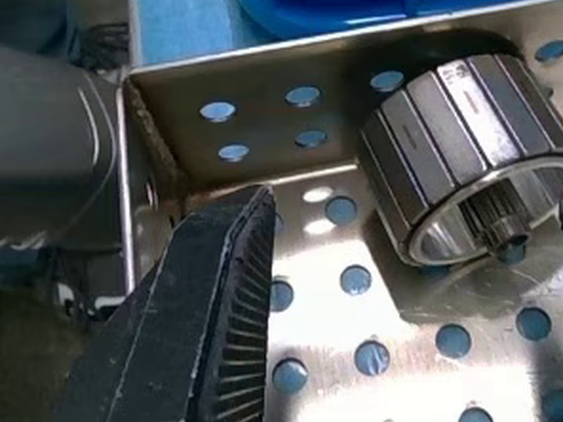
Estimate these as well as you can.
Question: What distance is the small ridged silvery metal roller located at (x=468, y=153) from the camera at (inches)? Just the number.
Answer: 4.4

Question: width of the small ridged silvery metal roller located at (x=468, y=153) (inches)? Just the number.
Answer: 1.2

